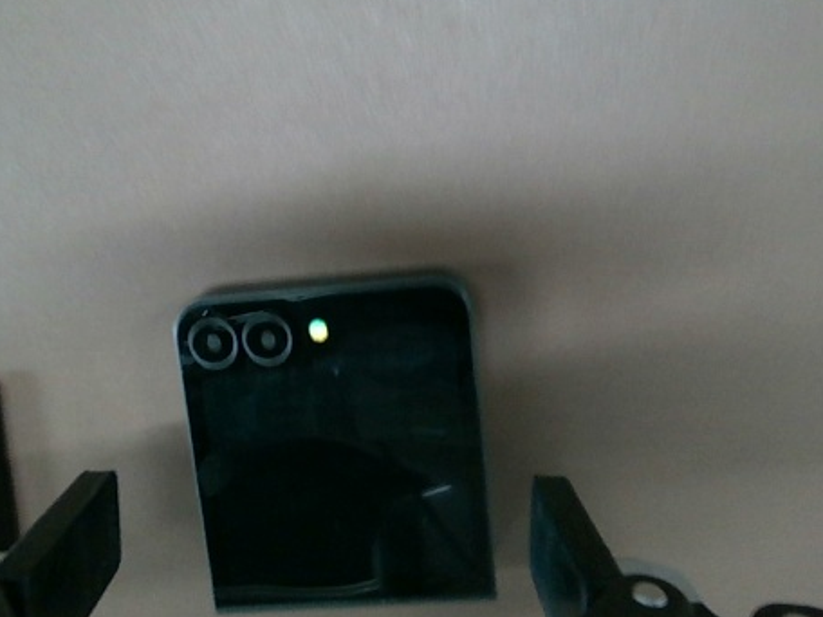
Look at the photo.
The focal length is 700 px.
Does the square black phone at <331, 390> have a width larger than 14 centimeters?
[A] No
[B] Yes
A
